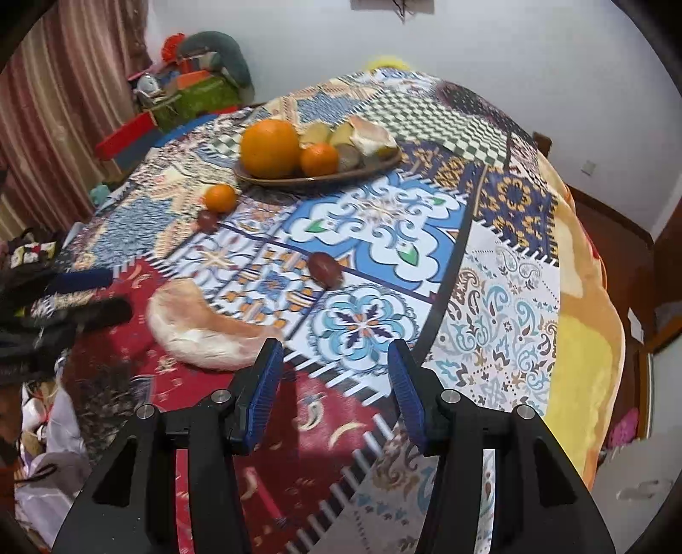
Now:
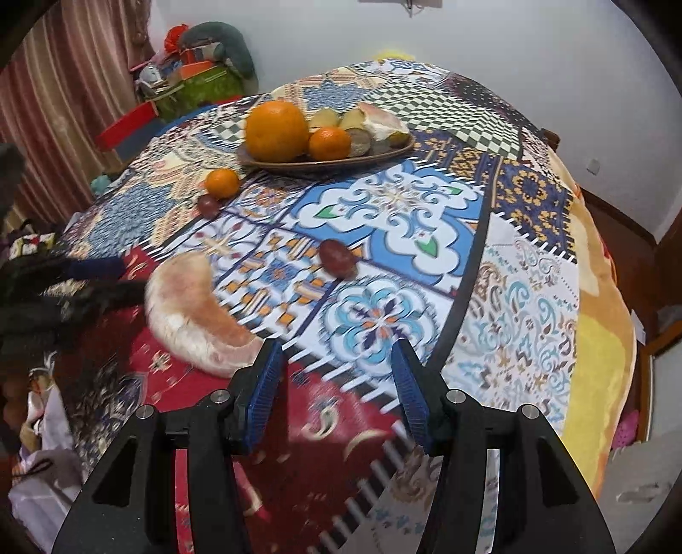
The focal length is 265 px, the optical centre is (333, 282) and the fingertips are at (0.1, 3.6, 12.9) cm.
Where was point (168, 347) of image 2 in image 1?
[173, 352]
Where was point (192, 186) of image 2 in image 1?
[191, 201]
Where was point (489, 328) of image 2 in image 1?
[467, 330]
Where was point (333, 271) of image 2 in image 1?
[322, 281]
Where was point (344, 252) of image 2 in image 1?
[331, 263]
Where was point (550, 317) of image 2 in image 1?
[529, 319]
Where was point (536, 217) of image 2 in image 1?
[520, 223]
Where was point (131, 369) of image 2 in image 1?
[139, 371]
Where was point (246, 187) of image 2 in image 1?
[242, 201]
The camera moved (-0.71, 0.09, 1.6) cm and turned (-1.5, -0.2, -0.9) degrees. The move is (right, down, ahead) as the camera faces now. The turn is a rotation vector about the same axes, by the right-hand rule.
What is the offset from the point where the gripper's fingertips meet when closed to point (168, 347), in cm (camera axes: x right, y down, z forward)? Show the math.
Match in image 1: (173, 352)
Lens distortion: too large to triangulate
Depth ≈ 11.3 cm
Right of the camera ≈ -8.4 cm
Down from the camera ≈ 3.3 cm
From the fingertips = (right, down, depth) − fingertips = (-8.4, 3.3, 11.3) − (0.1, 3.6, 12.9) = (-8.5, -0.3, -1.6) cm
Between the fingers? no
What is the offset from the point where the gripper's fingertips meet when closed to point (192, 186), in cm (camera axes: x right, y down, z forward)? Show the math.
Match in image 1: (191, 201)
Lens distortion: too large to triangulate
Depth ≈ 23.4 cm
Right of the camera ≈ -14.7 cm
Down from the camera ≈ -10.0 cm
From the fingertips = (right, down, depth) − fingertips = (-14.7, -10.0, 23.4) − (0.1, 3.6, 12.9) = (-14.8, -13.6, 10.5) cm
Between the fingers? no
